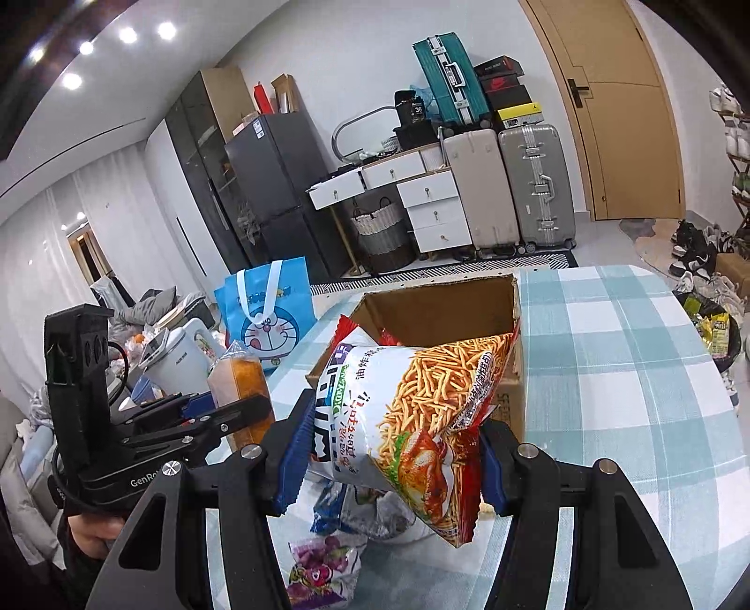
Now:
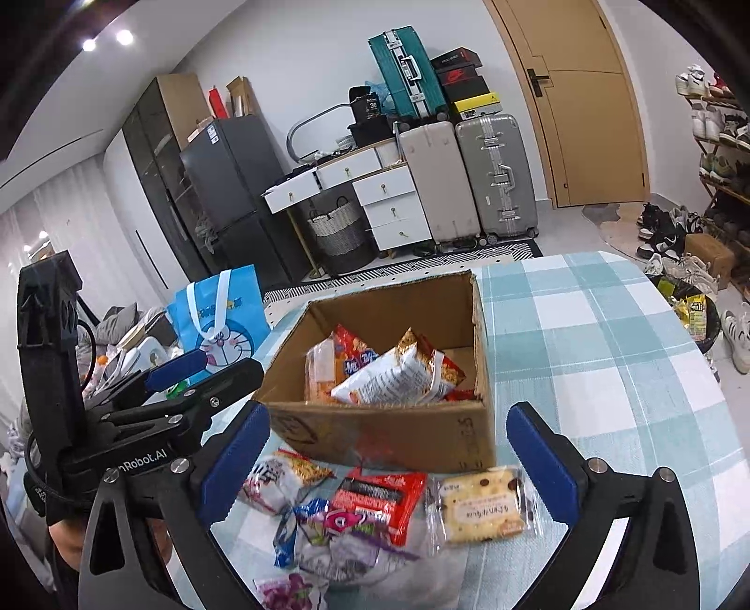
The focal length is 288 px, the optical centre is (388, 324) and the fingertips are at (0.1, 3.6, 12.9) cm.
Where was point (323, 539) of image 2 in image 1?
[369, 498]
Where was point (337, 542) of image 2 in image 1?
[385, 498]
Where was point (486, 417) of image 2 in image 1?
[524, 393]
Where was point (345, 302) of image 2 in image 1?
[397, 295]
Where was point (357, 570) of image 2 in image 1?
[397, 527]
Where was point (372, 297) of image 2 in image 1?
[421, 292]
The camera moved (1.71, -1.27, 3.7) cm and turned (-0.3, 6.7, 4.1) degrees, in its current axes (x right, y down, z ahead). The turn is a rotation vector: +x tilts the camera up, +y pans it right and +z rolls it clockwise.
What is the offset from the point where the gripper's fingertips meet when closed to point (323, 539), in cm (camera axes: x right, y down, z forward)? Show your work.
Same point in image 1: (369, 498)
Lens distortion: too large to triangulate
Estimated depth ≈ 14.6 cm
Right of the camera ≈ -4.3 cm
Down from the camera ≈ 14.0 cm
From the fingertips = (right, down, depth) − fingertips = (-4.3, 14.0, 14.6) − (0.1, 3.6, 12.9) = (-4.4, 10.4, 1.7) cm
Would closing now pinch that exact spot? no
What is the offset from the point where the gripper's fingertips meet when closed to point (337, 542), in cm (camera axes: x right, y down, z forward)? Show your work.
Same point in image 1: (385, 498)
Lens distortion: too large to triangulate
Estimated depth ≈ 13.5 cm
Right of the camera ≈ -3.1 cm
Down from the camera ≈ 13.1 cm
From the fingertips = (right, down, depth) − fingertips = (-3.1, 13.1, 13.5) − (0.1, 3.6, 12.9) = (-3.2, 9.5, 0.6) cm
Would closing now pinch that exact spot? no
